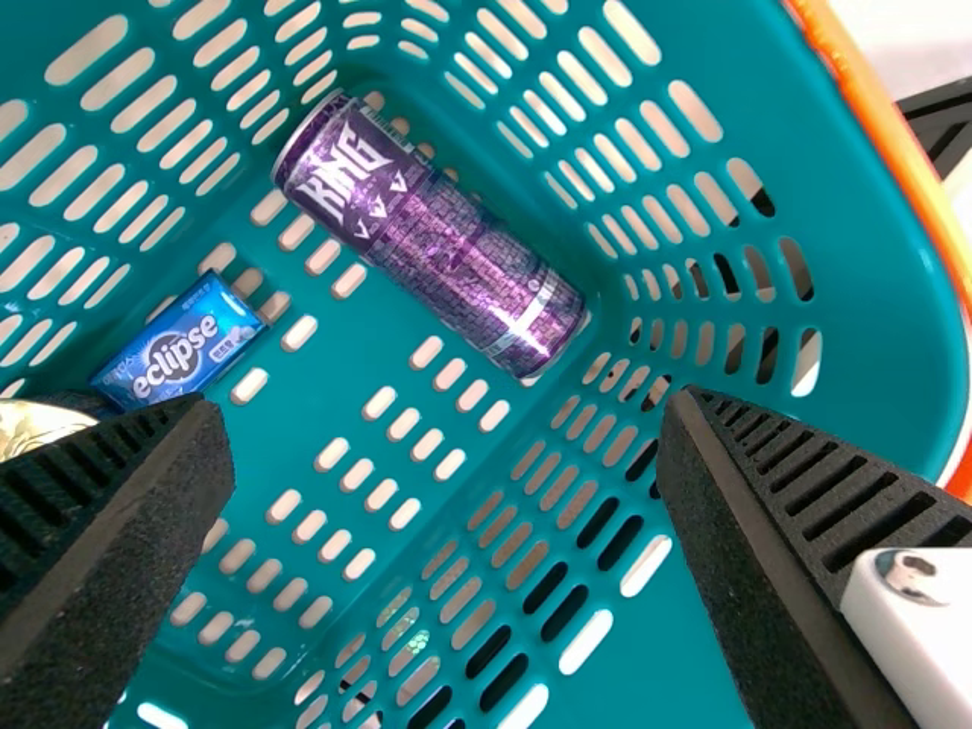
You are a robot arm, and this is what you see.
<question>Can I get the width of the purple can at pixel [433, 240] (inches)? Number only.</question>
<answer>2.0</answer>
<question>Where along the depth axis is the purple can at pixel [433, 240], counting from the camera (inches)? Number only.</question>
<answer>10.4</answer>
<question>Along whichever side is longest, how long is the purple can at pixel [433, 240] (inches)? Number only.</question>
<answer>6.0</answer>
